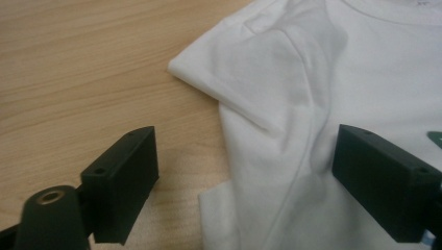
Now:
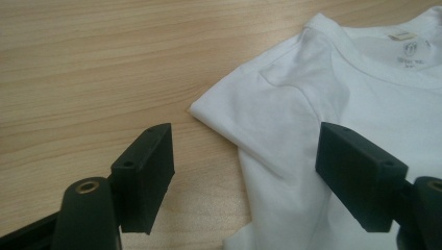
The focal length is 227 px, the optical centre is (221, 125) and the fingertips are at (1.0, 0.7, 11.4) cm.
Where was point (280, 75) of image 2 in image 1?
[267, 24]
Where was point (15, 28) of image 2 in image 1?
out of view
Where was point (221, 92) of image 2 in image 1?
[201, 46]
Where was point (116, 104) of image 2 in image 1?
[94, 70]
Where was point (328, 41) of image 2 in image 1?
out of view
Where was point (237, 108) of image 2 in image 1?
[215, 60]
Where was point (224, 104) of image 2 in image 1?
[204, 59]
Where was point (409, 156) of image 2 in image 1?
[414, 101]
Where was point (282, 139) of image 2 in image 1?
[264, 89]
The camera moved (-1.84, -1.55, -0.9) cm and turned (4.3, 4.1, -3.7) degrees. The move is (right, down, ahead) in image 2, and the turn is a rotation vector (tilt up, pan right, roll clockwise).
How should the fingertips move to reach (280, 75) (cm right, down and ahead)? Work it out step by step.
Match in image 1: (267, 24)
Lens distortion: small
Without the rotation = (267, 24) rotated by (-4.3, -4.1, 3.7) degrees = (255, 47)
Disparity in y = 47 - 75 = -28 px
Pixels from centre = 47 - 125 = -78 px
Depth = (focal length * move down - pixels from centre * move ahead) / disparity = (227 * (-1.55) - (-78) * (-0.9)) / (-28) = (-351.85 - 70.2) / (-28) = -422.05 / (-28) = 15.1 cm
Right of the camera = (x - centre x) * depth / focal length = (280 - 221) * 15.1 / 227 = 3.9 cm
Down from the camera = (y - centre y) * depth / focal length = (75 - 125) * 15.1 / 227 = -3.3 cm
Offset = (right, down, depth) - fingertips = (3.9, -3.3, 15.1) - (1.0, 0.7, 11.4) = (2.9, -4.0, 3.7) cm
Between the fingers? no
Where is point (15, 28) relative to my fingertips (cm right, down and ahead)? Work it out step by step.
Match in image 1: out of view, so can't triangulate
Depth ~ 17.6 cm
Right of the camera ~ -16.1 cm
Down from the camera ~ -7.6 cm
Offset = (right, down, depth) - fingertips = (-16.1, -7.6, 17.6) - (1.0, 0.7, 11.4) = (-17.1, -8.3, 6.2) cm
Between the fingers? no
